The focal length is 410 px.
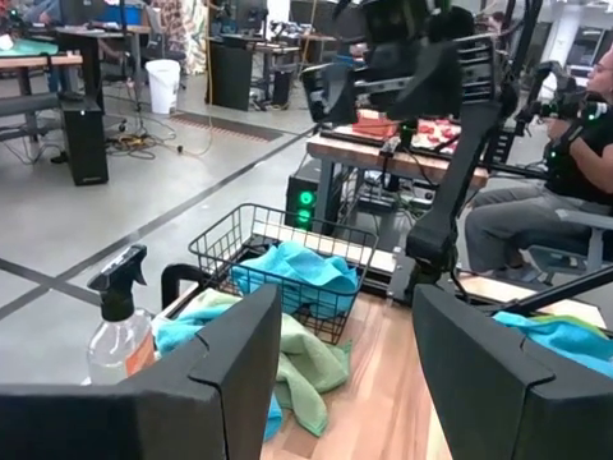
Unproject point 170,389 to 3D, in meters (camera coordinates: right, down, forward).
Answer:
(-0.019, 0.022, 0.057)

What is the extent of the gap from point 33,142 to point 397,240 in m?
3.229

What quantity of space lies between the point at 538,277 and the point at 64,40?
3999 millimetres

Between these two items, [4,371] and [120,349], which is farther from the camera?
[4,371]

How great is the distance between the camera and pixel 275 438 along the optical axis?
0.513 metres

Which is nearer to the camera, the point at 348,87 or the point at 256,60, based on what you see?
the point at 348,87

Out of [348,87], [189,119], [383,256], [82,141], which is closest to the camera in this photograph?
[348,87]

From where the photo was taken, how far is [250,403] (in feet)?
0.244

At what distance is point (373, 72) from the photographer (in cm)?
40.0

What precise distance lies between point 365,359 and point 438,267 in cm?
23.3

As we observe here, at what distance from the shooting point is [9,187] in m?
3.071

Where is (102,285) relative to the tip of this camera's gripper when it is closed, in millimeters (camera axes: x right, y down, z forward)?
(-212, 35, 299)

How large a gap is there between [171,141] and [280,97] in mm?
2129

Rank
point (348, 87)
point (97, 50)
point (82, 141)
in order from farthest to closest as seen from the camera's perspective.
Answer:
point (97, 50), point (82, 141), point (348, 87)

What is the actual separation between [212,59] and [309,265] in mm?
5555

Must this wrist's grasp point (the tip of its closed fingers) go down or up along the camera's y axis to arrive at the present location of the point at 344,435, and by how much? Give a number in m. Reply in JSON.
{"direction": "down", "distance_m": 0.244}

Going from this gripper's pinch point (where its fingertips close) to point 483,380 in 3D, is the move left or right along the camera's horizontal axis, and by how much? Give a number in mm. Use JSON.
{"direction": "right", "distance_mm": 19}

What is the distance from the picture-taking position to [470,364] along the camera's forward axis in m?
0.076

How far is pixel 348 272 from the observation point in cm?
74.7

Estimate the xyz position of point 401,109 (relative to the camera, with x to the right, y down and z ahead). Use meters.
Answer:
(0.082, -0.103, 0.353)

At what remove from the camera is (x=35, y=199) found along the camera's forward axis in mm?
2934

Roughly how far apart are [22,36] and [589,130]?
4058 mm

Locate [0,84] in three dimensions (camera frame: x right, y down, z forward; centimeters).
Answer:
(-254.0, -120.5, 345.8)

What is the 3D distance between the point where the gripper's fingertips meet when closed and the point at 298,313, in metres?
0.629

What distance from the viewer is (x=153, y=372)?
6.2 cm

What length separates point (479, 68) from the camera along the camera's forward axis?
0.377 metres

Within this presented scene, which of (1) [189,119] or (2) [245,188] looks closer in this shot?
(2) [245,188]
